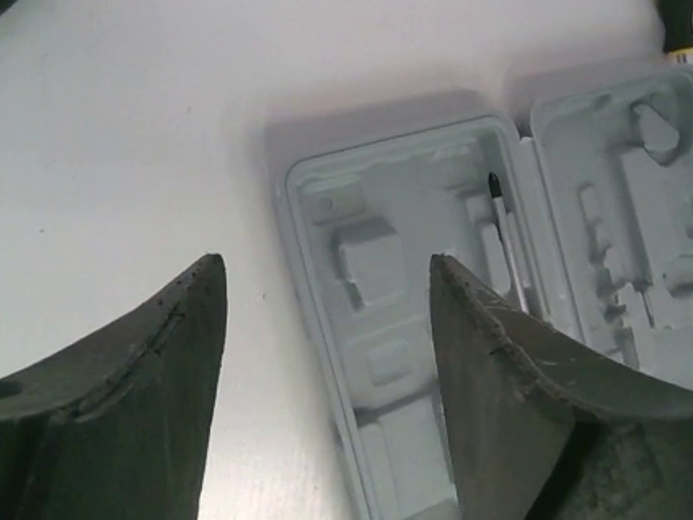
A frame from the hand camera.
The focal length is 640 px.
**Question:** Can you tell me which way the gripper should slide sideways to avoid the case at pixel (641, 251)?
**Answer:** Left.

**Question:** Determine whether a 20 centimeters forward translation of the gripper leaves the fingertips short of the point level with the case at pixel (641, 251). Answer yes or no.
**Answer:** No.

